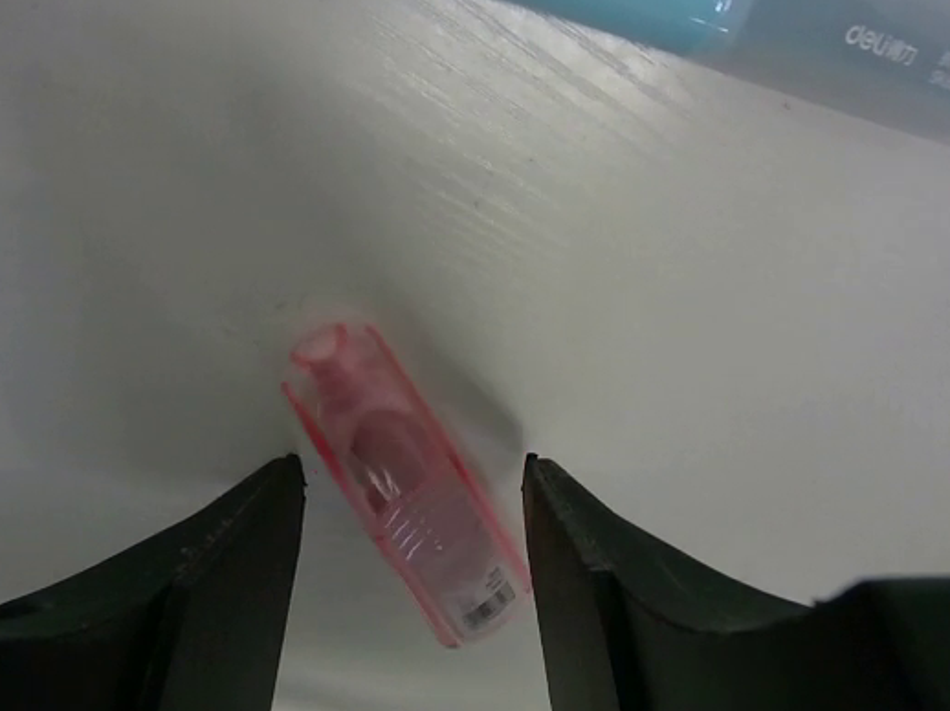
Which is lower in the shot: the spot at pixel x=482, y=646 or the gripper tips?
the spot at pixel x=482, y=646
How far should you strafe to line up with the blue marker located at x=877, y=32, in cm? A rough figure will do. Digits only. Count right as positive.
+8
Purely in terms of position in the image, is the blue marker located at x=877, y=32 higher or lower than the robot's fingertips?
higher
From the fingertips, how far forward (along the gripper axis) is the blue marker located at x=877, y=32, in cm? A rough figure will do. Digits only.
3
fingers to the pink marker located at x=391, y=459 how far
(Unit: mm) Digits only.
13
